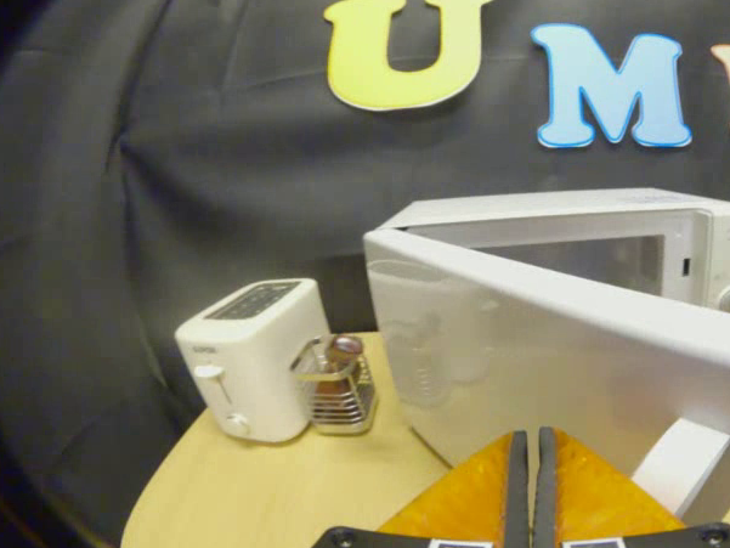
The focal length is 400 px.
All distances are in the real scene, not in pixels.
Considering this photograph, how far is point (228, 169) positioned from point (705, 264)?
2.772 ft

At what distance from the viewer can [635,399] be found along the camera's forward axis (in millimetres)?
109

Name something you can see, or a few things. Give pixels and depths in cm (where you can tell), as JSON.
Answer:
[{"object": "white toaster", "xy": [252, 374], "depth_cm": 44.9}, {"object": "handle", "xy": [684, 463], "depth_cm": 7.4}, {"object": "small glass jar", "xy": [339, 384]}, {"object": "white microwave", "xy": [601, 232], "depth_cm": 33.6}]

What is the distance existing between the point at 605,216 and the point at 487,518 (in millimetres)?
359

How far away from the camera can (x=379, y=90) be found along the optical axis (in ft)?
2.271

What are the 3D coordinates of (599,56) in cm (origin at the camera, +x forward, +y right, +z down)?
(58.9, 44.1, -53.6)

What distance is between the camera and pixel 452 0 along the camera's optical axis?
633 millimetres

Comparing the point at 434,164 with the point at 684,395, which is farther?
the point at 434,164

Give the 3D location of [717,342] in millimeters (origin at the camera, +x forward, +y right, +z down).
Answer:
(79, 102, 26)

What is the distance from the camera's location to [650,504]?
0.211 feet

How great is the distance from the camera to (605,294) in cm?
13.3

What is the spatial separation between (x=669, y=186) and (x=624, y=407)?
803 mm

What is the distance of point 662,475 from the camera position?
7.7cm

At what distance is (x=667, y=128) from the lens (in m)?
0.595

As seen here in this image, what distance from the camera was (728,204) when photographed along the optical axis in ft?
1.002

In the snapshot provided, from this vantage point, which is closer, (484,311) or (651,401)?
(651,401)

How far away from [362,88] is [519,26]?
0.363 m

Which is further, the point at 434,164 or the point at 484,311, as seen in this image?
the point at 434,164
